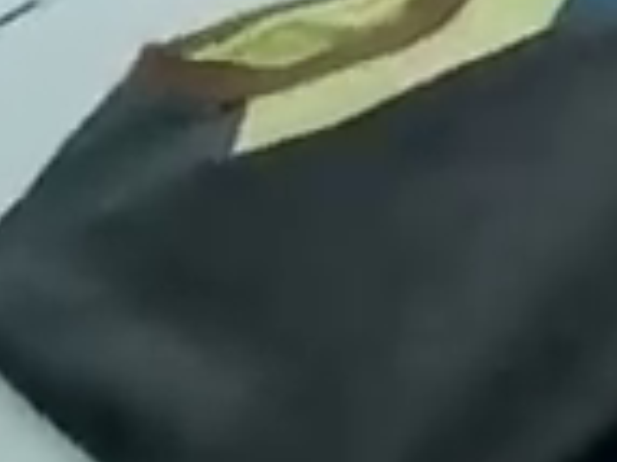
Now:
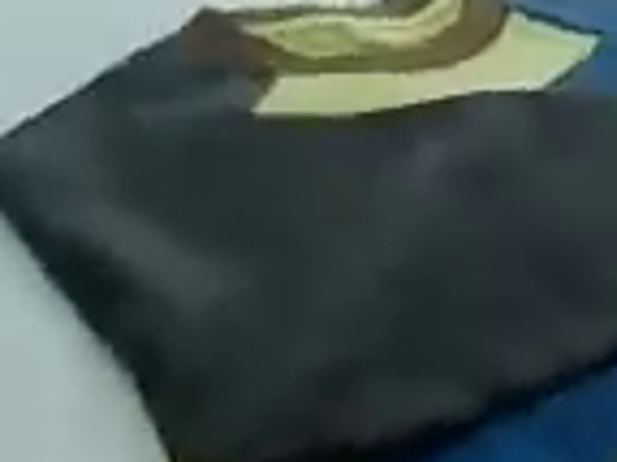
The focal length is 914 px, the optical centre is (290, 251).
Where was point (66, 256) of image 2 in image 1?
[69, 398]
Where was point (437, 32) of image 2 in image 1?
out of view
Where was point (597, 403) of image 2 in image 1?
out of view
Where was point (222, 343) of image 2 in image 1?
out of view
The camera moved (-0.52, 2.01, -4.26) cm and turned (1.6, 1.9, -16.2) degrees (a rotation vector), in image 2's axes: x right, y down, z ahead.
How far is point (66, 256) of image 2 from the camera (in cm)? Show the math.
Match in image 1: (69, 398)
Lens distortion: small
Without the rotation = (69, 398) rotated by (-1.6, -1.9, 16.2) degrees = (0, 353)
Disparity in y = 353 - 256 = 97 px
Pixels from centre = 353 - 251 = 102 px
Depth = (focal length · move down - pixels from centre · move ahead) / disparity = (914 · 2.01 - 102 · (-4.26)) / 97 = (1837.14 - (-434.52)) / 97 = 2271.66 / 97 = 23.4 cm
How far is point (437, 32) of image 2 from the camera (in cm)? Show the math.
Match in image 1: out of view, so can't triangulate
Depth ≈ 35.1 cm
